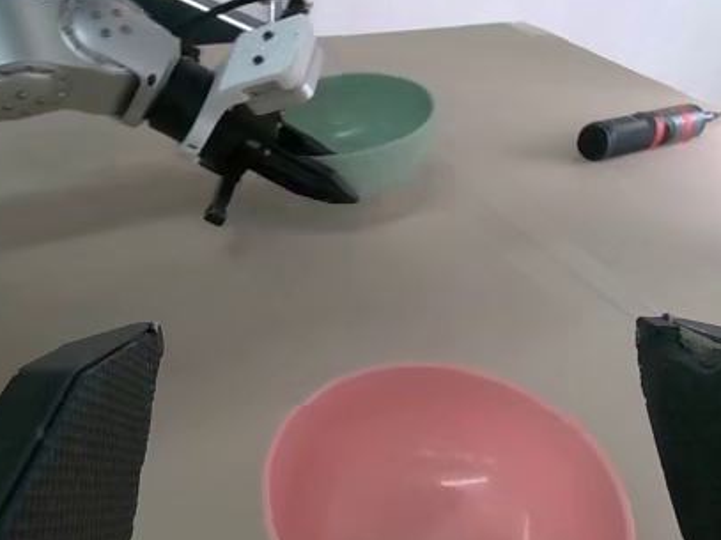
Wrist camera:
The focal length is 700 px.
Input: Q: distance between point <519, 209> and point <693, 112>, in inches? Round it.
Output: around 10 inches
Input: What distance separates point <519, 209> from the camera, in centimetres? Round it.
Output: around 53 centimetres
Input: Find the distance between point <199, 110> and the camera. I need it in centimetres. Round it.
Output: around 41 centimetres
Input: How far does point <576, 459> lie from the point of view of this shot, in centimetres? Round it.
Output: around 28 centimetres
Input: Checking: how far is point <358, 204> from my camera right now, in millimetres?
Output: around 509 millimetres
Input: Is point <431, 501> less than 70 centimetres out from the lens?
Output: yes
